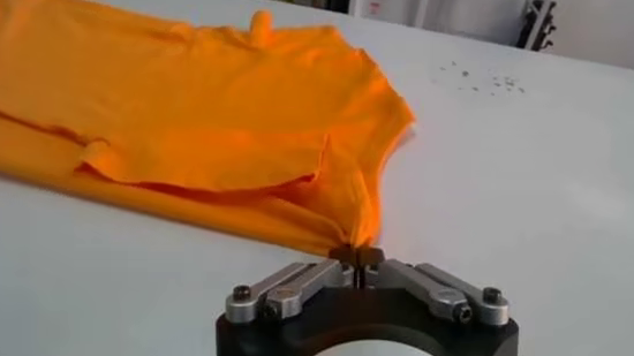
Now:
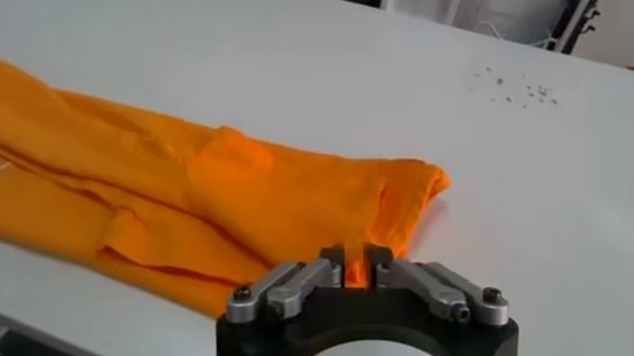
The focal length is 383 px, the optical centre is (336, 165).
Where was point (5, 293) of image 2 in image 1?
out of view
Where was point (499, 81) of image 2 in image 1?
[465, 73]
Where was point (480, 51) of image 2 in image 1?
[444, 47]
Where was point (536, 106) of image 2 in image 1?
[504, 94]
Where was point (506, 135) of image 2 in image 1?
[477, 121]
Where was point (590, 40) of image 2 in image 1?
[552, 50]
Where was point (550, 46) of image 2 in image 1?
hidden
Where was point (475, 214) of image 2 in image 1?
[449, 199]
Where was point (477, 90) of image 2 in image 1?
[444, 81]
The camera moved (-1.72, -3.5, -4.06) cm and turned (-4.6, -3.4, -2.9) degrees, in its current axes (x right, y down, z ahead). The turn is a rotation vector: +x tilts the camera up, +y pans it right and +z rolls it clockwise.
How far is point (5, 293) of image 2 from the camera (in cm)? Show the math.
Match in image 1: out of view, so can't triangulate
Depth by eye ≈ 23.0 cm
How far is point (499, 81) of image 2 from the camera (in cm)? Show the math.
Match in image 1: (465, 73)
Lens distortion: small
Corrected for the turn = (465, 73) rotated by (4.6, 3.4, 2.9) degrees = (500, 45)
Shift in y = 45 − 81 = -36 px
Pixels from centre = 45 − 165 = -120 px
Depth = (focal length × move down − pixels from centre × move ahead) ÷ shift = (383 × (-3.5) − (-120) × (-4.06)) ÷ (-36) = (-1340.5 − 487.2) ÷ (-36) = -1827.7 ÷ (-36) = 50.8 cm
